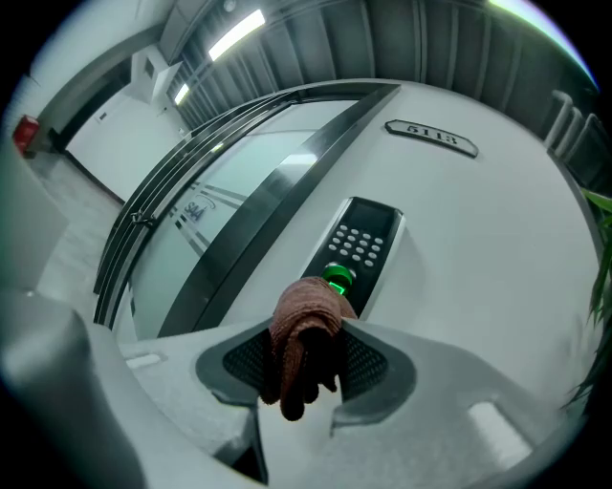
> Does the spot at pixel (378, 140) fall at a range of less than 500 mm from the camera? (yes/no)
Yes.
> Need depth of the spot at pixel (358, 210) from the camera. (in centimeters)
The depth is 16.7 cm.
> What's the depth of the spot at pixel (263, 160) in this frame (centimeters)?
I'd say 48.6 cm.
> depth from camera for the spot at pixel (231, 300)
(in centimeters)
That's 18.5 cm.
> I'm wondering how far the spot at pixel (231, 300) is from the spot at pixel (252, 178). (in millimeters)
approx 406 mm
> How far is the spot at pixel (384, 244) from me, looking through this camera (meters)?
Looks like 0.138 m.
